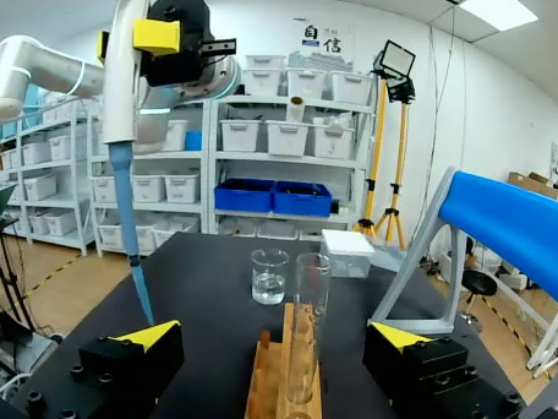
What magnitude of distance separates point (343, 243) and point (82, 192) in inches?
108.88

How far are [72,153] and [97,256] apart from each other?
40.41 inches

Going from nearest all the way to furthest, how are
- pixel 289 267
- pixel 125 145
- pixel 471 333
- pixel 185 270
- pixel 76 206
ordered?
pixel 125 145 → pixel 471 333 → pixel 185 270 → pixel 289 267 → pixel 76 206

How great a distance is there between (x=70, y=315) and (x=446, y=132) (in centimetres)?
361.8

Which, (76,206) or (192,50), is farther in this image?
(76,206)

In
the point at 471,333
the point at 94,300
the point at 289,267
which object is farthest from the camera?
the point at 94,300

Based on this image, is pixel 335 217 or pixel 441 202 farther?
pixel 335 217

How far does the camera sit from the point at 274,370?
26.7 centimetres

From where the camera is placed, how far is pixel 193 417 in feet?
0.655

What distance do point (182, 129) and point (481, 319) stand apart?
2.746m

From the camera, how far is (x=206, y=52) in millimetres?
209

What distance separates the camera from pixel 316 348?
0.152 metres

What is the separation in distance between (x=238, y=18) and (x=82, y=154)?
2.015 metres

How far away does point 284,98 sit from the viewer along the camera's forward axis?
169.4cm

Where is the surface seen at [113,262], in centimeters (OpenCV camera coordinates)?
(-152.3, 45.2, 198.1)

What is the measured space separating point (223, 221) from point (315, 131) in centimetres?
108.2

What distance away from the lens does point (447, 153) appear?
224.4cm

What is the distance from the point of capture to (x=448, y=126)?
2.178 metres

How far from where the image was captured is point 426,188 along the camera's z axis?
89.89 inches

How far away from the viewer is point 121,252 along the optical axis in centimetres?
217.1

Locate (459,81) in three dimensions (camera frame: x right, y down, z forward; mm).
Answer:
(1943, -1453, 2046)

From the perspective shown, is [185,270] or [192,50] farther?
[185,270]

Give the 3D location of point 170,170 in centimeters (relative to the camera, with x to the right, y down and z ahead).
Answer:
(-103.5, -38.8, 231.9)
